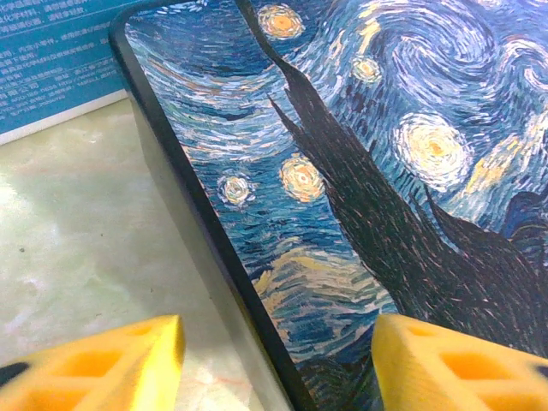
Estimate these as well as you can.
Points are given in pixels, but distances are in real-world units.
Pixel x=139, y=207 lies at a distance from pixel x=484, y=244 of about 15.3 centimetres.
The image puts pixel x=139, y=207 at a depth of 17.3 centimetres.
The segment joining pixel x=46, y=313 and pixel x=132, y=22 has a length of 12.7 centimetres.
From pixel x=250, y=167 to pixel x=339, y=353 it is 5.7 centimetres.
